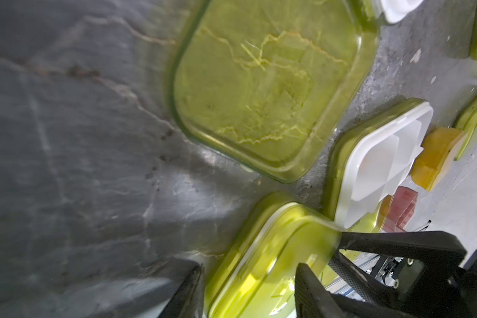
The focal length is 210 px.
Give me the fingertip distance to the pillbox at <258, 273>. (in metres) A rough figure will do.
About 0.01 meters.
